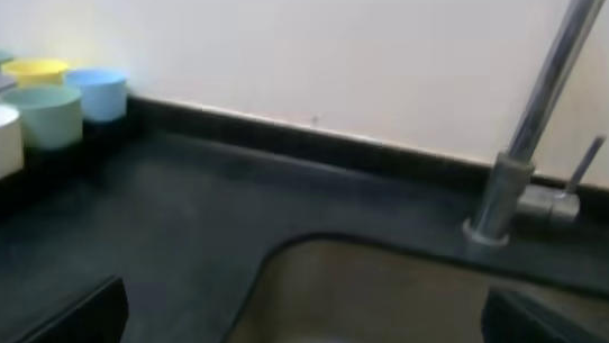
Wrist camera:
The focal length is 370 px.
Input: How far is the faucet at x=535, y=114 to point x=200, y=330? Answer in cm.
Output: Approx. 34 cm.
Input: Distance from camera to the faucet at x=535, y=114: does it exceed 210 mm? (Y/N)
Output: Y.
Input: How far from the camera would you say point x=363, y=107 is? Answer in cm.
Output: Approx. 47 cm.
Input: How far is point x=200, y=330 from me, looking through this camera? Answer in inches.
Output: Approx. 10 in.
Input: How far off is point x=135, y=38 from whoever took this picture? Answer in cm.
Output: Approx. 50 cm.
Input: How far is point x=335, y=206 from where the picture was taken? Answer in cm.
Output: Approx. 42 cm.
